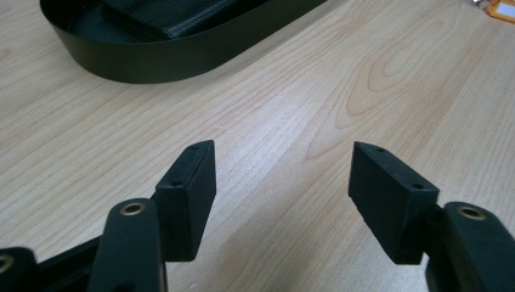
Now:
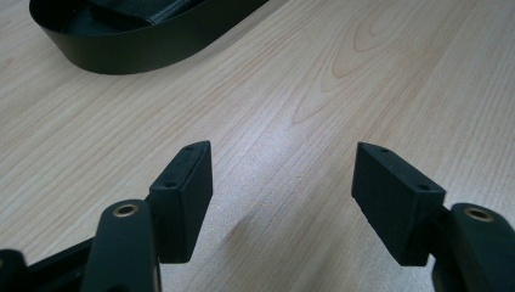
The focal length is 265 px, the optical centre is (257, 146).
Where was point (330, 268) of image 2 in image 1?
out of view
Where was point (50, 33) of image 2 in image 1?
[57, 30]
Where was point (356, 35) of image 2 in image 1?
[370, 74]
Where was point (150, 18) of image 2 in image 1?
[167, 30]
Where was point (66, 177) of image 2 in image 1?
[63, 190]
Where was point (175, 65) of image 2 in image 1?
[188, 80]
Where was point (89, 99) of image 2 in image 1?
[94, 105]
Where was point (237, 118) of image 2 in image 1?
[250, 146]
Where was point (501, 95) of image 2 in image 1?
[504, 153]
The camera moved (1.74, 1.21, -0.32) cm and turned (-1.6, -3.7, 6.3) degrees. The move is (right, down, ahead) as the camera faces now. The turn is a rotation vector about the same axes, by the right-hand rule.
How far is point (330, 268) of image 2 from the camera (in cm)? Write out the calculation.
Same point in image 1: out of view, so can't triangulate
Depth by eye ≈ 10.7 cm
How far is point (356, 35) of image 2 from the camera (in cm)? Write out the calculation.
Same point in image 1: (370, 74)
Lens distortion: small
Corrected for the turn = (370, 74) rotated by (1.6, 3.7, -6.3) degrees = (382, 50)
Disparity in x = 382 - 356 = 26 px
Pixels from centre = 382 - 257 = 125 px
Depth = (focal length * move right - pixels from centre * move ahead) / disparity = (265 * 1.74 - 125 * (-0.32)) / 26 = (461.1 - (-40)) / 26 = 501.1 / 26 = 19.3 cm
